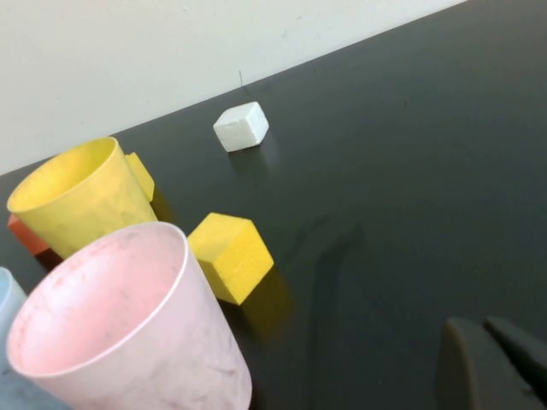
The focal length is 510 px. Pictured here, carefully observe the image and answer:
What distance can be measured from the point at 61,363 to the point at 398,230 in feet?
0.560

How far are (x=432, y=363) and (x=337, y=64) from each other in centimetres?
33.4

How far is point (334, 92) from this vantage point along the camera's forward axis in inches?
16.93

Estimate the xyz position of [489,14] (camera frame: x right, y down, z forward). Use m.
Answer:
(0.182, -0.162, 0.426)

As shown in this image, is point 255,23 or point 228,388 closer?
point 228,388

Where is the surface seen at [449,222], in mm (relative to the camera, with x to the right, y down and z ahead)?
(91, 6, 257)

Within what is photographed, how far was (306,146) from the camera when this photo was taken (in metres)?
0.378

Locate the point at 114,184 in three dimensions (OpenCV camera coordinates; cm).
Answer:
(-9.8, -1.7, 33.6)

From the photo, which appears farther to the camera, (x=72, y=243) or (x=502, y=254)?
(x=72, y=243)

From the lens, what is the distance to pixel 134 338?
176 mm

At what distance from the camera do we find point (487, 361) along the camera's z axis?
91 millimetres

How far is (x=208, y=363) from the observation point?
0.202m

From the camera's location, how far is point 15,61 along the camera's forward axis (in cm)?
53.6

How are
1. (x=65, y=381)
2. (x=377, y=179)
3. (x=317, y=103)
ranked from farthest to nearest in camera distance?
1. (x=317, y=103)
2. (x=377, y=179)
3. (x=65, y=381)

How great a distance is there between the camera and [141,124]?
0.567m

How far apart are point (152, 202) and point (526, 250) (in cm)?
27.8

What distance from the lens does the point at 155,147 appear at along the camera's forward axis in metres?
0.500

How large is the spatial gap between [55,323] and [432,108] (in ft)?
0.861

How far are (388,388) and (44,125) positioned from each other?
1.675 ft

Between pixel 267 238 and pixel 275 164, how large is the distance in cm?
8.5

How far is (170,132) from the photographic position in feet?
1.686

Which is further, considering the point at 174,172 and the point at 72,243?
the point at 174,172

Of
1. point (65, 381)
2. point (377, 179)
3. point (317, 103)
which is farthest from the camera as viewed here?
point (317, 103)
